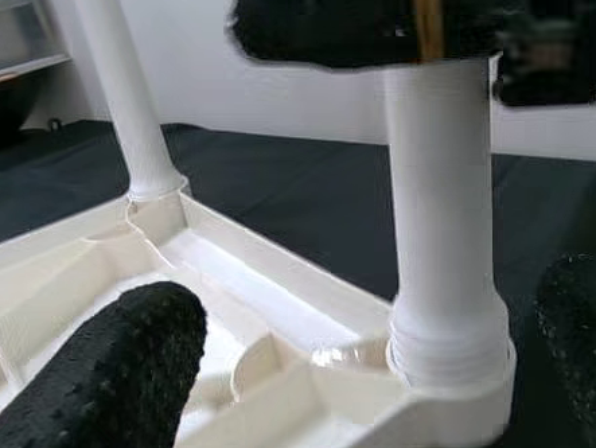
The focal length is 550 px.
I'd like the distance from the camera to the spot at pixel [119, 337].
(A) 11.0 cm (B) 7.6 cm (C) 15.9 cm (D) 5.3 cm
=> B
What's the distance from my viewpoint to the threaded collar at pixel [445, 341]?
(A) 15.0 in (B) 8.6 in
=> B
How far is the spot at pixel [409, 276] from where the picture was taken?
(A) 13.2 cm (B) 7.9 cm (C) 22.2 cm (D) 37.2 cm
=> C
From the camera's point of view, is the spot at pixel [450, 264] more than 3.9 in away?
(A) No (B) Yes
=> B
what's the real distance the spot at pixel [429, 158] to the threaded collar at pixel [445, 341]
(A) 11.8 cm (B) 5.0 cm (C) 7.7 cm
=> C
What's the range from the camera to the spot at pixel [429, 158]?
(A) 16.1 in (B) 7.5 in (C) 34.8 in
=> B
